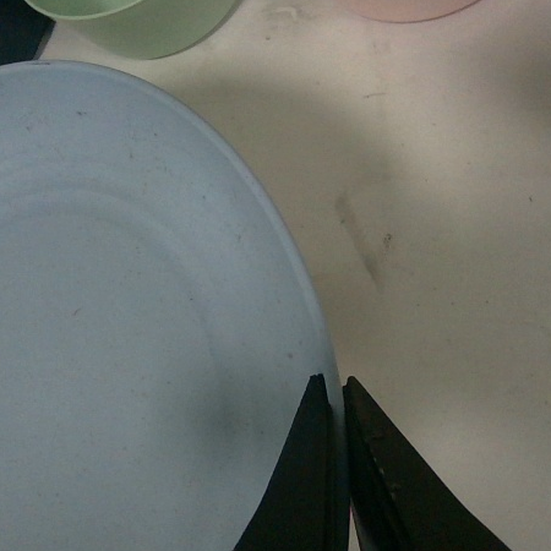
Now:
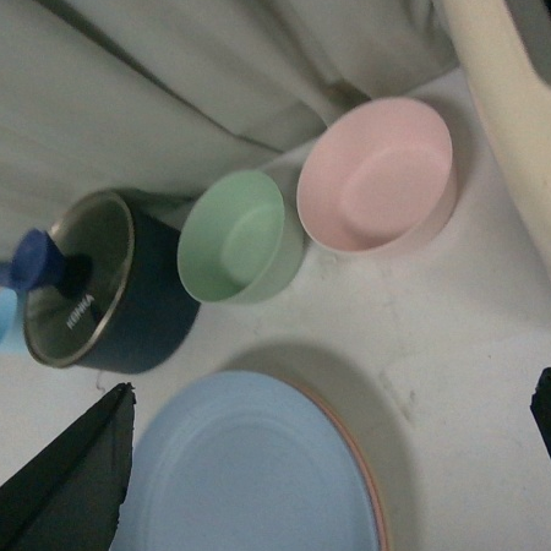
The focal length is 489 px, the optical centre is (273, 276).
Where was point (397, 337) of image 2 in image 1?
[379, 148]
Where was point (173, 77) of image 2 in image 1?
out of view
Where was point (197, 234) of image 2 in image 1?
out of view
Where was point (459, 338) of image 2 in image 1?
[485, 165]
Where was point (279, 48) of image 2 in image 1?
out of view
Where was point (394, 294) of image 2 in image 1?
[388, 81]
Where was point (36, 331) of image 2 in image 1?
out of view
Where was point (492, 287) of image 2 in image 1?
out of view
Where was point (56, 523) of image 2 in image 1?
on the gripper
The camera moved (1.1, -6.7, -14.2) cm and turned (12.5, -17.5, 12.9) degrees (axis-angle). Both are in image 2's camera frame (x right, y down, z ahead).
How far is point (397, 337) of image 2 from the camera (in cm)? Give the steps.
Same point in image 1: (379, 148)
Lens distortion: small
Corrected for the turn = (379, 148) rotated by (-12.5, 17.5, -12.9) degrees = (520, 210)
Disparity in y = 210 − 337 = -127 px
Pixels from centre = 210 − 276 = -66 px
Depth = (focal length × move down − pixels from centre × move ahead) ÷ disparity = (489 × (-6.7) − (-66) × (-14.2)) ÷ (-127) = (-3276.3 − 937.2) ÷ (-127) = -4213.5 ÷ (-127) = 33.2 cm
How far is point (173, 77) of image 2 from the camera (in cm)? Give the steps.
Same point in image 1: out of view, so can't triangulate
Depth ≈ 34.0 cm
